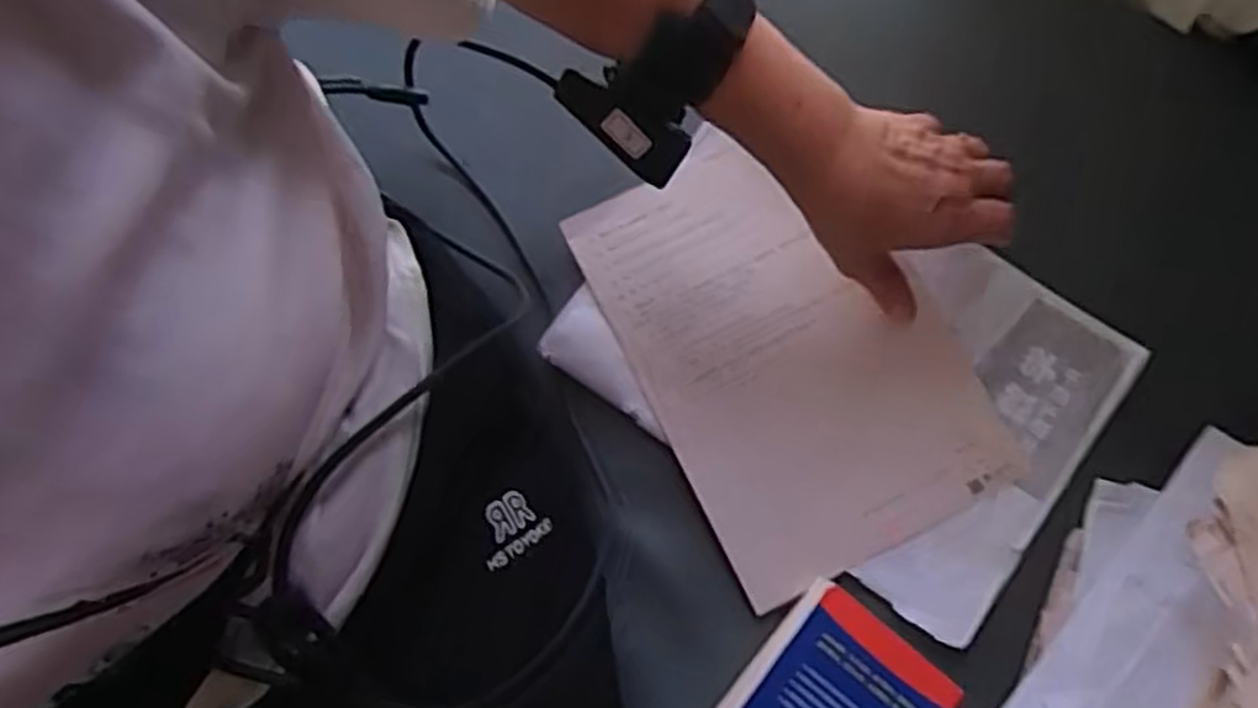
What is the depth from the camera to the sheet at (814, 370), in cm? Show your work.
Edge pixels: (702, 125), (917, 535)
Real span across the view ≈ 27.3 cm
Span in the image = √((917 - 702)² + (535 - 125)²) = 463 px
Focal length ≈ 880 px
Distance = focal length · real span / span in the image = 880 · 27.3 / 463 = 51.9 cm
